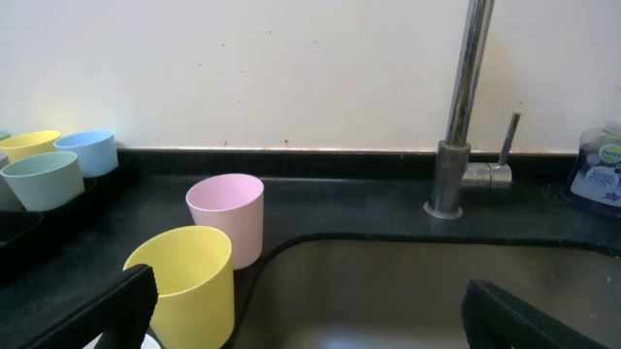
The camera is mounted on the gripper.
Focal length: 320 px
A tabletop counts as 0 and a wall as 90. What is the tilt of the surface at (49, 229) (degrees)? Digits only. 88
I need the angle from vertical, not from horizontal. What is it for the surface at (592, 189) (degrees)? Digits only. 0
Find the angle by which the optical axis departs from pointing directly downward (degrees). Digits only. 63
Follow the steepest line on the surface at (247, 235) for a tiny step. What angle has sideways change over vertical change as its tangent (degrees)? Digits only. 7
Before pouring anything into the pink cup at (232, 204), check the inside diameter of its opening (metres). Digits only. 0.066
